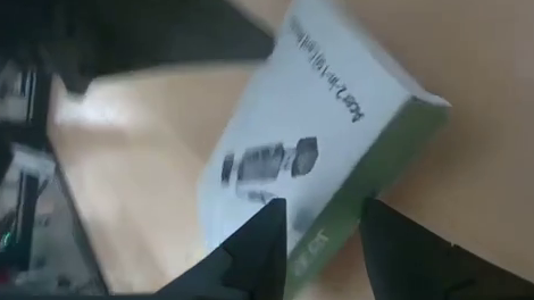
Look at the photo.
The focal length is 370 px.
Does the direction the gripper faces take it within 5 centimetres of the box located at <335, 119>?
A) Yes B) No
A) Yes
